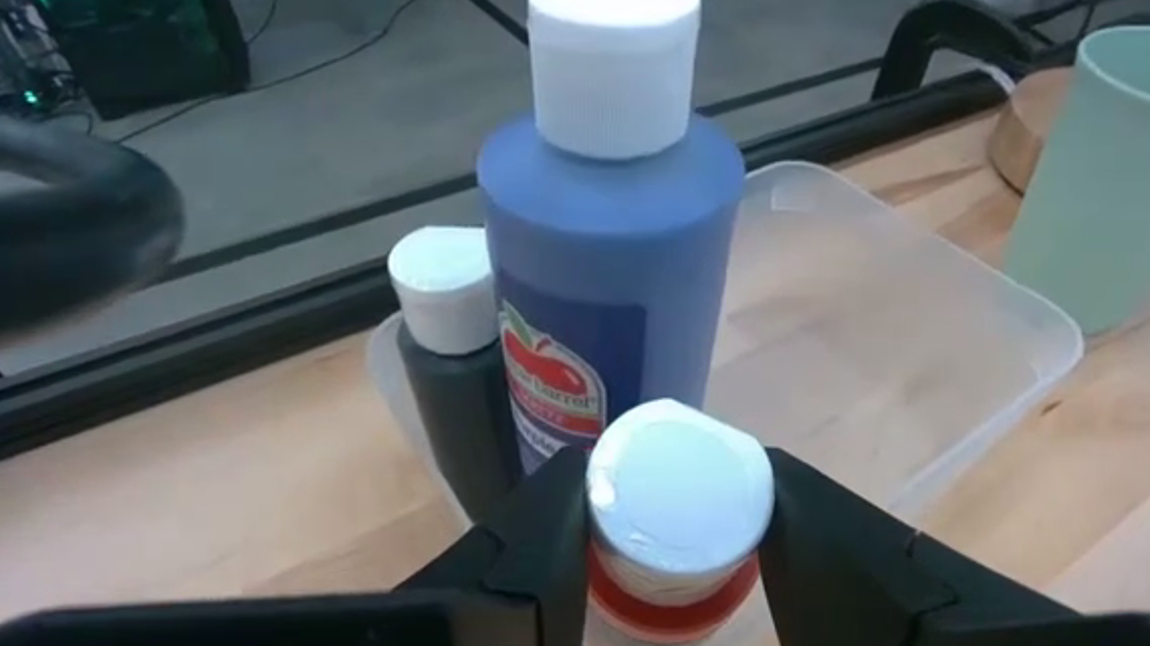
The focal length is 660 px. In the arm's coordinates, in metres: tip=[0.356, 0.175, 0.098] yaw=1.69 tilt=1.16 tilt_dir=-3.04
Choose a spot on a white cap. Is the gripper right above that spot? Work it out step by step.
White cap: at (614, 41)
Where the gripper would land: (694, 477)
Offset right in the picture ≈ -0.015 m
Offset up in the picture ≈ 0.034 m
Picture right, in the arm's axes = (cos(yaw), sin(yaw)) = (cos(1.69), sin(1.69)) = (-0.119, 0.993)
Picture up, in the arm's axes = (-sin(yaw), cos(yaw)) = (-0.993, -0.119)
Move = offset right * picture right + offset up * picture up = -0.015 * (-0.119, 0.993) + 0.034 * (-0.993, -0.119) = (-0.032, -0.019) m
Goal = tip + move = (0.356, 0.175) + (-0.032, -0.019) = (0.324, 0.156) m
Distance to move = sqrt((-0.032)^2 + (-0.019)^2) = 0.037 m
Lined up (within 0.02 m)? 0.037 >= 0.02, so no
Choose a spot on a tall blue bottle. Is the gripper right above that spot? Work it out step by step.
Tall blue bottle: at (610, 174)
Where the gripper would land: (694, 477)
Offset right in the picture ≈ -0.015 m
Offset up in the picture ≈ 0.031 m
Picture right, in the arm's axes = (cos(yaw), sin(yaw)) = (cos(1.69), sin(1.69)) = (-0.119, 0.993)
Picture up, in the arm's axes = (-sin(yaw), cos(yaw)) = (-0.993, -0.119)
Move = offset right * picture right + offset up * picture up = -0.015 * (-0.119, 0.993) + 0.031 * (-0.993, -0.119) = (-0.029, -0.019) m
Goal = tip + move = (0.356, 0.175) + (-0.029, -0.019) = (0.327, 0.156) m
Distance to move = sqrt((-0.029)^2 + (-0.019)^2) = 0.035 m
Lined up (within 0.02 m)? 0.035 >= 0.02, so no
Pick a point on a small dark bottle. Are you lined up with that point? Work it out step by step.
Small dark bottle: at (438, 259)
Where the gripper would land: (694, 477)
Offset right in the picture ≈ -0.056 m
Offset up in the picture ≈ 0.061 m
Picture right, in the arm's axes = (cos(yaw), sin(yaw)) = (cos(1.69), sin(1.69)) = (-0.119, 0.993)
Picture up, in the arm's axes = (-sin(yaw), cos(yaw)) = (-0.993, -0.119)
Move = offset right * picture right + offset up * picture up = -0.056 * (-0.119, 0.993) + 0.061 * (-0.993, -0.119) = (-0.054, -0.063) m
Goal = tip + move = (0.356, 0.175) + (-0.054, -0.063) = (0.302, 0.112) m
Distance to move = sqrt((-0.054)^2 + (-0.063)^2) = 0.083 m
Lined up (within 0.02 m)? 0.083 >= 0.02, so no
